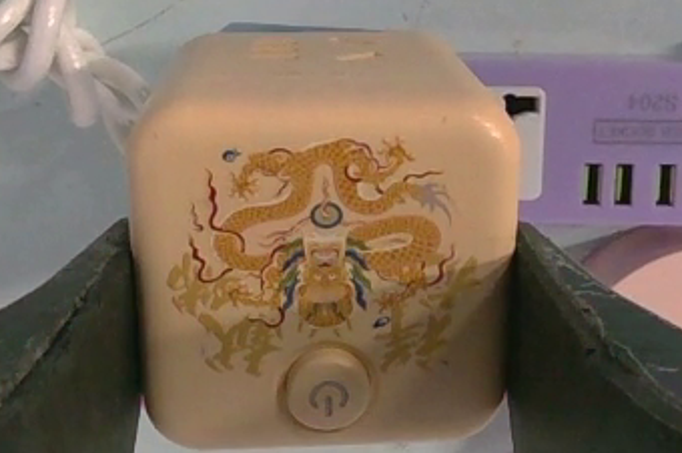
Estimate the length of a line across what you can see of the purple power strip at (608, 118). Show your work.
Real size ≈ 5.0 cm
Edge pixels: (608, 59), (608, 225)
Size in the image = 225 - 59 = 166 px
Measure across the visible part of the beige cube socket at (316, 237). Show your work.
Real size ≈ 5.5 cm
Edge pixels: (133, 243), (514, 231)
Size in the image = √((514 - 133)² + (243 - 231)²) = 381 px
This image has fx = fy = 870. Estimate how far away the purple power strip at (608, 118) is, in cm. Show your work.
Depth = focal length · real size / size in the image = 870 · 5.0 / 166 = 26.2 cm
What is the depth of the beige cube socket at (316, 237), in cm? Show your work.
Depth = focal length · real size / size in the image = 870 · 5.5 / 381 = 12.6 cm
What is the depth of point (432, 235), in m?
0.124
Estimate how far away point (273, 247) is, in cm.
12.3
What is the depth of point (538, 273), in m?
0.115
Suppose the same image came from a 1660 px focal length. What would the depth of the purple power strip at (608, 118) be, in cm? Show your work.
Depth = focal length · real size / size in the image = 1660 · 5.0 / 166 = 50.0 cm
